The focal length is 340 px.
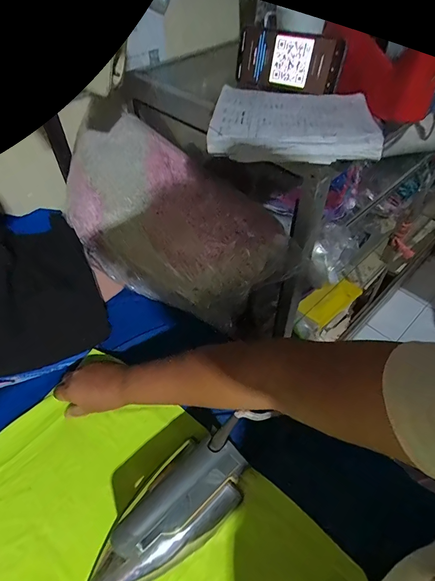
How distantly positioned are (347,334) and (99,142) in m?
1.177

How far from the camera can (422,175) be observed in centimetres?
111.4

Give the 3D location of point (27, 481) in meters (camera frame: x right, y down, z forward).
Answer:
(-0.245, 0.246, 0.440)

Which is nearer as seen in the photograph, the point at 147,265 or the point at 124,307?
the point at 147,265

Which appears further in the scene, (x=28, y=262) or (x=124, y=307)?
(x=124, y=307)

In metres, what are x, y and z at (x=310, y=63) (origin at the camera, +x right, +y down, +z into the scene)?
(0.144, -0.353, 0.532)

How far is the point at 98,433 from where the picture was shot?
0.491 metres

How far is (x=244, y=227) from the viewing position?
0.460 metres

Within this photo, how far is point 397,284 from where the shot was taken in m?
1.547

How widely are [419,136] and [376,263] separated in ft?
1.822

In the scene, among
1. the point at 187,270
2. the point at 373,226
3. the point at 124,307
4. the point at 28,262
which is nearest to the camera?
the point at 187,270

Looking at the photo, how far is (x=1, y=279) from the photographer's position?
536 mm

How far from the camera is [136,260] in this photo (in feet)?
1.775

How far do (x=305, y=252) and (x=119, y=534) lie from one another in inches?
18.47

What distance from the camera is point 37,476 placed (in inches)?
17.53

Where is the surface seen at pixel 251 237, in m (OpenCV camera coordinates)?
(0.046, -0.072, 0.460)

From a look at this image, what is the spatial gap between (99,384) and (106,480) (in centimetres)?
12.9

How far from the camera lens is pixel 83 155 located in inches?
22.68

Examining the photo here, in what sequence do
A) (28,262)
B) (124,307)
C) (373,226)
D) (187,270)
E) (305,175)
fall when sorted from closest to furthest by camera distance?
(305,175), (187,270), (28,262), (124,307), (373,226)

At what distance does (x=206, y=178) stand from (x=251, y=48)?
0.701 feet

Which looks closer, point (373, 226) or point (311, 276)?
point (311, 276)

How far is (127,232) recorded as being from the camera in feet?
1.760

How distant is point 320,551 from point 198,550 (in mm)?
142
